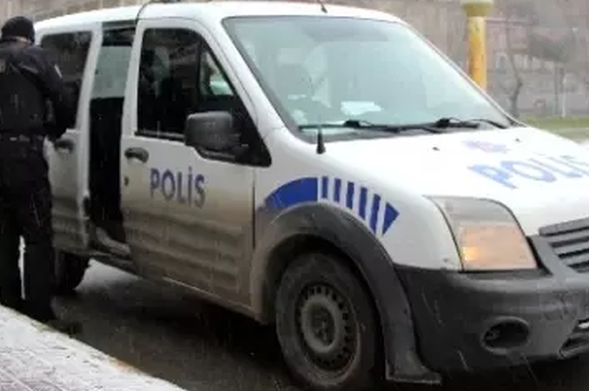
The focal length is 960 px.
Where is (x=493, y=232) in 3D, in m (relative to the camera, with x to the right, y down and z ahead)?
(0.81, 0.15, 4.02)

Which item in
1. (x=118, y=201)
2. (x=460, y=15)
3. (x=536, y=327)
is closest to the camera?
(x=536, y=327)

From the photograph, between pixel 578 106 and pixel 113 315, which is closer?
pixel 113 315

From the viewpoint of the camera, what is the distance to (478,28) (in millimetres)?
16972

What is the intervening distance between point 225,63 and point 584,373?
2.38 metres

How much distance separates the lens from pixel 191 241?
5106 mm

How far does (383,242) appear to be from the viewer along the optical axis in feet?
13.4

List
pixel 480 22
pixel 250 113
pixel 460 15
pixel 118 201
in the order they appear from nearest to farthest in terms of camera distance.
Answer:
1. pixel 250 113
2. pixel 118 201
3. pixel 480 22
4. pixel 460 15

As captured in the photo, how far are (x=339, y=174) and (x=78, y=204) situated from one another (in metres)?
2.34

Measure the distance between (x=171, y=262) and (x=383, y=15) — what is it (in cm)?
200

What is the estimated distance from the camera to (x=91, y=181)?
19.6 feet

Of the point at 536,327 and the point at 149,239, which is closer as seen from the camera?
the point at 536,327

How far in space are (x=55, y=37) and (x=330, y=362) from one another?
3348mm

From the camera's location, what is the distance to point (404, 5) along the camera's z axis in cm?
5938

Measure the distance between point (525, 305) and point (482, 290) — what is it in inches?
7.0

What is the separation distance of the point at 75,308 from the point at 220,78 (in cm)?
233

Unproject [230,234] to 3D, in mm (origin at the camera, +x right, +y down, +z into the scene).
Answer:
(-322, 195, 4845)

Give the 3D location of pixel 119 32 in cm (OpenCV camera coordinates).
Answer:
(-108, -101, 584)

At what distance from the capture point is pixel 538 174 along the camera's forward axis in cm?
437

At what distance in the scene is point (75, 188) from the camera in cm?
606

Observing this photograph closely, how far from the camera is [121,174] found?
5.59 m

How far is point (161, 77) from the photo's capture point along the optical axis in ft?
17.8

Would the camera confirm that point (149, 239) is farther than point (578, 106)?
No
